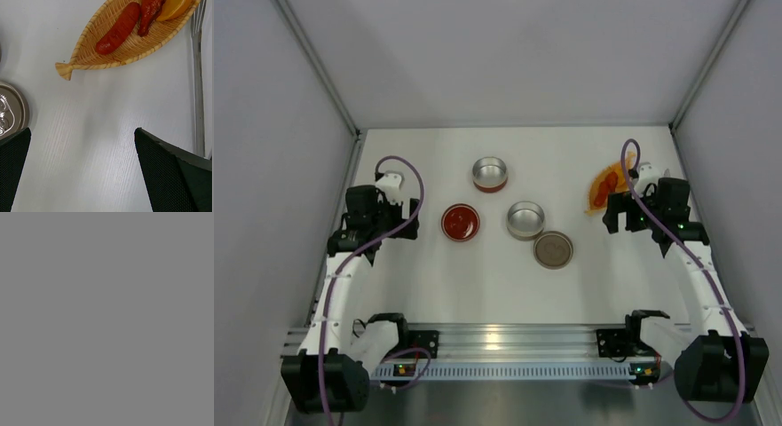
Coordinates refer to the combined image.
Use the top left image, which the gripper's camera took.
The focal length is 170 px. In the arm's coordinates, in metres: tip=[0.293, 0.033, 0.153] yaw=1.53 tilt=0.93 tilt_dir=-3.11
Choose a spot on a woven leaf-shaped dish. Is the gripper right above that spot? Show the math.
Woven leaf-shaped dish: at (121, 49)
Spot straight below the gripper: (89, 124)
Offset right in the image ≈ 0.050 m
Offset up in the image ≈ 0.120 m
Image right, in the arm's axes = (cos(yaw), sin(yaw)) = (cos(1.53), sin(1.53)) = (0.041, 0.999)
Image up, in the arm's axes = (-sin(yaw), cos(yaw)) = (-0.999, 0.041)
Move = offset right × image right + offset up × image up = 0.050 × (0.041, 0.999) + 0.120 × (-0.999, 0.041) = (-0.118, 0.055) m
New position = tip + move = (0.293, 0.033) + (-0.118, 0.055) = (0.175, 0.088) m
Length of the move = √((-0.118)² + 0.055²) = 0.130 m
Lined up (within 0.02 m)? 0.130 ≥ 0.02, so no
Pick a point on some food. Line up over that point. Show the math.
Food: at (118, 29)
Spot straight below the gripper: (89, 124)
Offset right in the image ≈ 0.044 m
Offset up in the image ≈ 0.143 m
Image right, in the arm's axes = (cos(yaw), sin(yaw)) = (cos(1.53), sin(1.53)) = (0.041, 0.999)
Image up, in the arm's axes = (-sin(yaw), cos(yaw)) = (-0.999, 0.041)
Move = offset right × image right + offset up × image up = 0.044 × (0.041, 0.999) + 0.143 × (-0.999, 0.041) = (-0.141, 0.050) m
New position = tip + move = (0.293, 0.033) + (-0.141, 0.050) = (0.152, 0.083) m
Length of the move = √((-0.141)² + 0.050²) = 0.150 m
Lined up already (within 0.02 m)? 0.150 ≥ 0.02, so no
